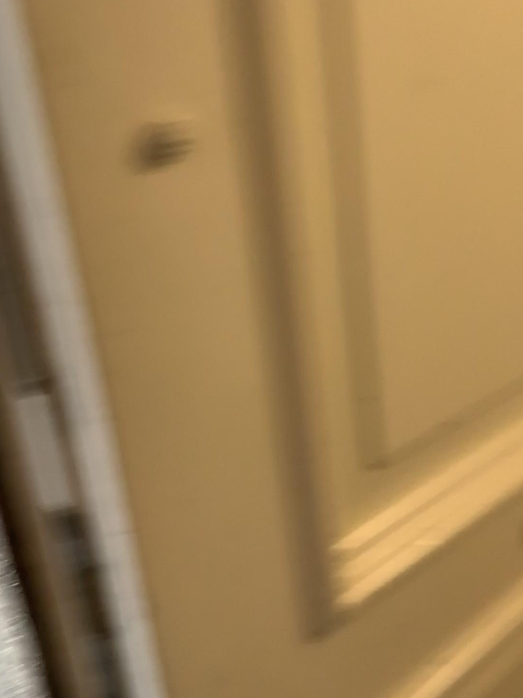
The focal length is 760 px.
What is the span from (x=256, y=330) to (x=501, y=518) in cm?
30

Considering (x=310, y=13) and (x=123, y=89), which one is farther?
(x=310, y=13)

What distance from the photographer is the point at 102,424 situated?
0.44 m

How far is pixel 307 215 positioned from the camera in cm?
46

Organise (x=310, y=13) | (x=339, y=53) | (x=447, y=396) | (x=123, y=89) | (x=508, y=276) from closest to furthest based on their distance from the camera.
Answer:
(x=123, y=89) < (x=310, y=13) < (x=339, y=53) < (x=508, y=276) < (x=447, y=396)

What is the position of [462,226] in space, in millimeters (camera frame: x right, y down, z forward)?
(153, -93, 581)

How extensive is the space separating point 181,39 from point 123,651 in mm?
376

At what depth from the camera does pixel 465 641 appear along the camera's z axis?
0.65 metres

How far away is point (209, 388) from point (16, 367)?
11 cm

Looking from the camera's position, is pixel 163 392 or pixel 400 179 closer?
pixel 163 392

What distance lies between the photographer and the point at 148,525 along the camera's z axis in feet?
1.50

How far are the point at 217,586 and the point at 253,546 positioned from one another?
33 mm

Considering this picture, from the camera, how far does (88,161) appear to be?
14.8 inches

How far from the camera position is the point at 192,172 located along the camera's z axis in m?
0.41

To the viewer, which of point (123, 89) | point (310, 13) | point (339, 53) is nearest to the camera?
point (123, 89)

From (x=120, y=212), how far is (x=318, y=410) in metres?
0.18

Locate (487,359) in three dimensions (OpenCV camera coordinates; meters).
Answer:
(0.18, 0.01, 0.61)

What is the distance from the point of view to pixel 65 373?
0.43 meters

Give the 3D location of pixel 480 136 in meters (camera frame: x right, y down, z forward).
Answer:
(0.16, -0.16, 0.57)

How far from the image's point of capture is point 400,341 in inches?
26.6

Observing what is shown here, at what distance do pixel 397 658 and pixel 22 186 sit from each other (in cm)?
52

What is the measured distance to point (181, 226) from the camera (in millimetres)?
424

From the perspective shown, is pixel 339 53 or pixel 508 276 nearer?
pixel 339 53
